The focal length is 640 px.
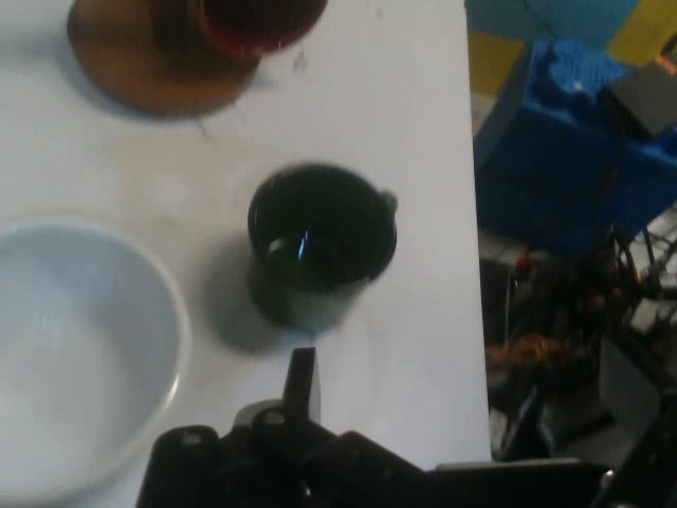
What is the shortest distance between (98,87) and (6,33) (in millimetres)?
82

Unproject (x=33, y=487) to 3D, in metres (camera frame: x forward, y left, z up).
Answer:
(0.329, 0.156, -0.120)

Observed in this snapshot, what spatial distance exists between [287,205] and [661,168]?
2.312 ft

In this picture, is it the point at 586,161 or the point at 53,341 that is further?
the point at 586,161

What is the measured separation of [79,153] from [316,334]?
0.21 meters

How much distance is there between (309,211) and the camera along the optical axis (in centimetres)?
40.7

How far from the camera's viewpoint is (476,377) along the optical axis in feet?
1.42

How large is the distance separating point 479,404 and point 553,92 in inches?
23.37

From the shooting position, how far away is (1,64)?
0.46m

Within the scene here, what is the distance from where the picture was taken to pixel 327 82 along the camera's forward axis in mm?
533

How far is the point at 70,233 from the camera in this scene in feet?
1.13

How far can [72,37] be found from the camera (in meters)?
0.48

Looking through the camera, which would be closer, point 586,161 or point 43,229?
point 43,229

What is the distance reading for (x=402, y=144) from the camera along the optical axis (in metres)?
0.52

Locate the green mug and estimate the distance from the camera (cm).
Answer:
(317, 245), 42.1 cm

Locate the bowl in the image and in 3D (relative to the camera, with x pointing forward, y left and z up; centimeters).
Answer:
[75,349], at (36.7, 15.0, -5.5)

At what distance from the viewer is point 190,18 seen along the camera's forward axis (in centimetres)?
48.5

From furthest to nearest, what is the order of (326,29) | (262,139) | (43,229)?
(326,29) → (262,139) → (43,229)

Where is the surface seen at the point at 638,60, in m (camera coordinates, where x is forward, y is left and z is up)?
(1.137, -0.526, 0.339)
